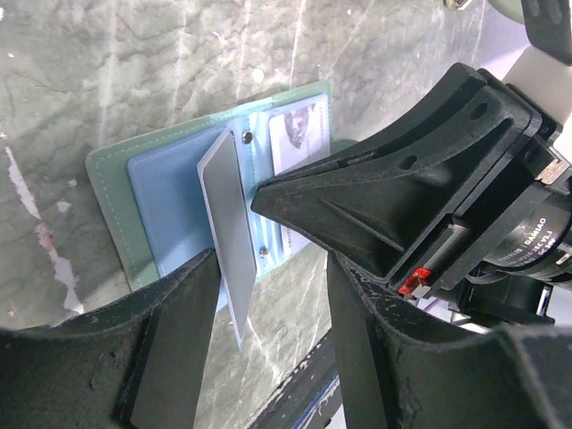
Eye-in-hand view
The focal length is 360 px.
Point (286, 118) and point (21, 21): which of them is farther from the lens? Tell me briefly.
Farther: point (286, 118)
I'd like the distance from the camera to point (368, 245). Answer in mm. Tell me briefly.
I'd estimate 189mm.
How long would a straight line from point (269, 346) to point (286, 118) be, in mm? Tell me briefly.
That's roughly 157mm.
